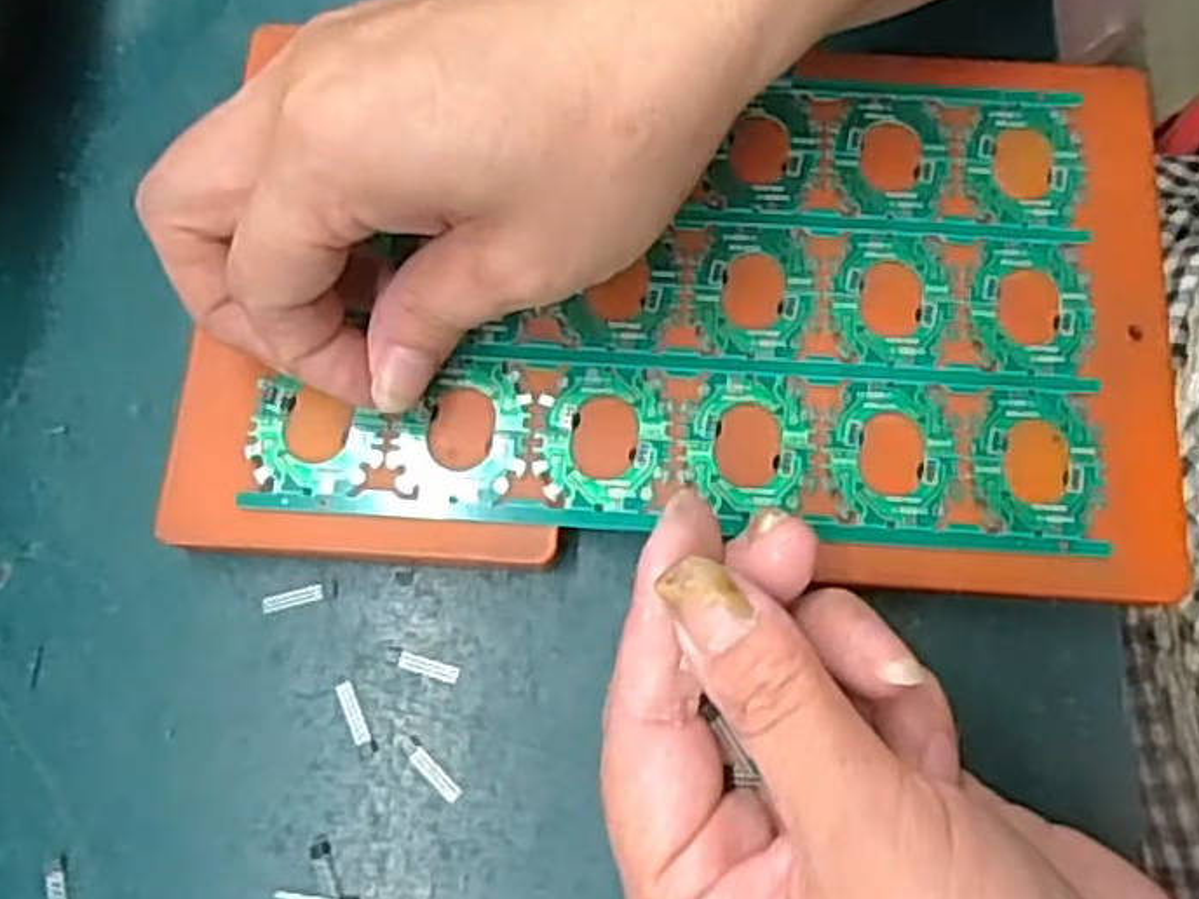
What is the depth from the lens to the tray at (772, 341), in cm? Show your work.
Edge pixels: (187, 347), (1175, 405)
Actual size parallel to the image plane ≈ 24.7 cm
Apparent size = √((1175 − 187)² + (405 − 347)²) = 990 px
Focal length ≈ 1070 px
Distance from the camera = focal length × actual size / apparent size = 1070 × 24.7 / 990 = 26.7 cm
